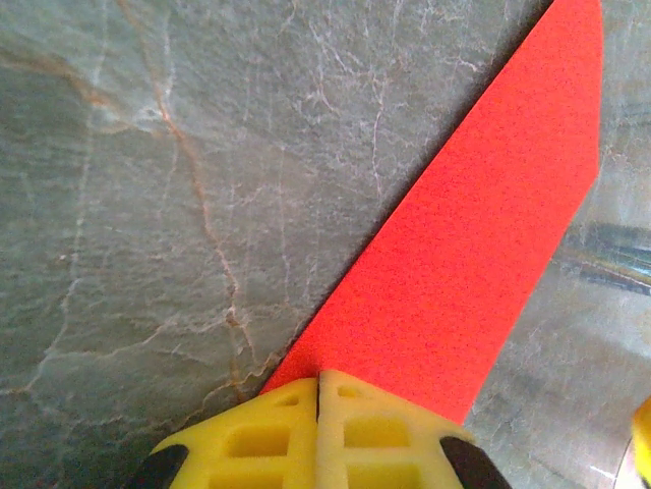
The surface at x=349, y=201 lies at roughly 8.9 centimeters from the camera.
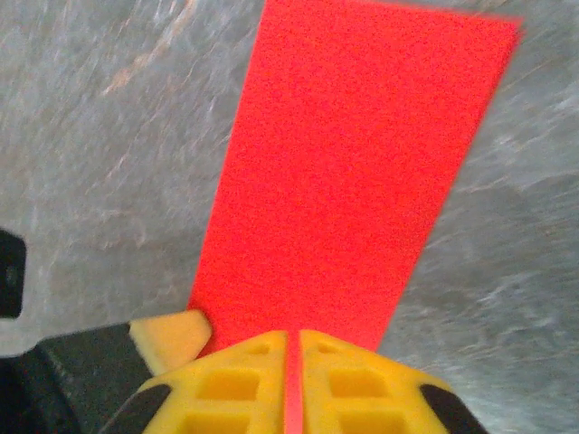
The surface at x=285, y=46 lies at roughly 15.0 centimeters from the camera.
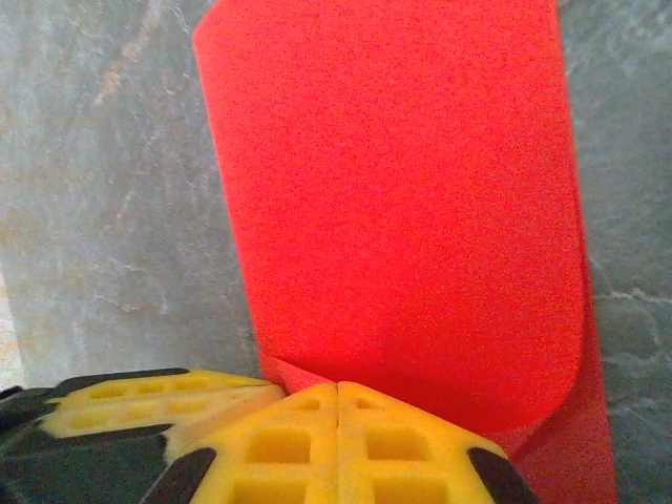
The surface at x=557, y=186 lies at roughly 6.7 centimeters from the camera.
